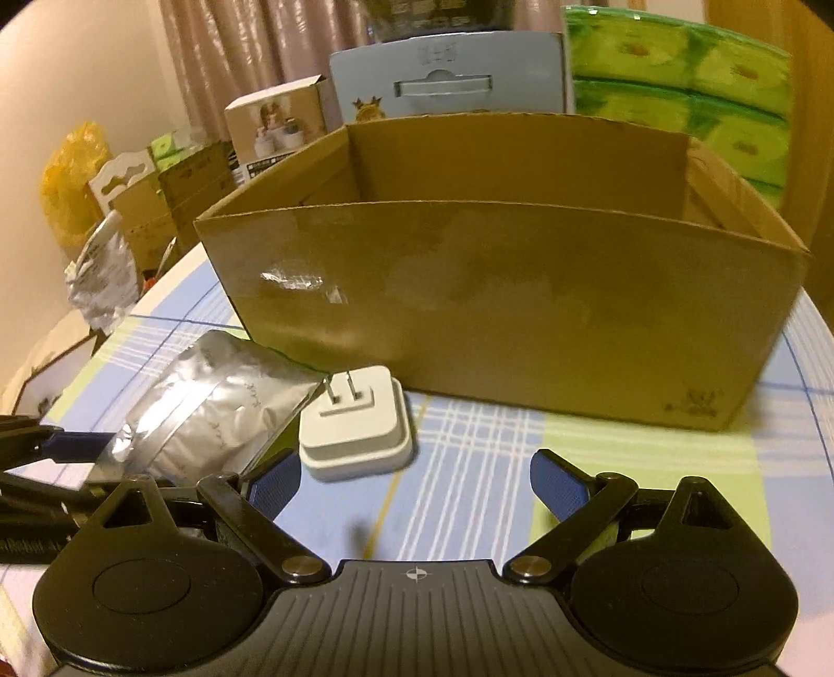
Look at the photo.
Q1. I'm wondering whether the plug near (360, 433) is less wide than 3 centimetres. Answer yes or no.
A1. No.

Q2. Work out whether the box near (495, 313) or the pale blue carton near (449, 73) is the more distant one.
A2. The pale blue carton.

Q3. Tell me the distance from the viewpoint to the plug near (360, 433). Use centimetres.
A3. Around 20 centimetres.

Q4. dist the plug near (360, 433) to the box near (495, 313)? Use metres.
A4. Around 0.09 metres.

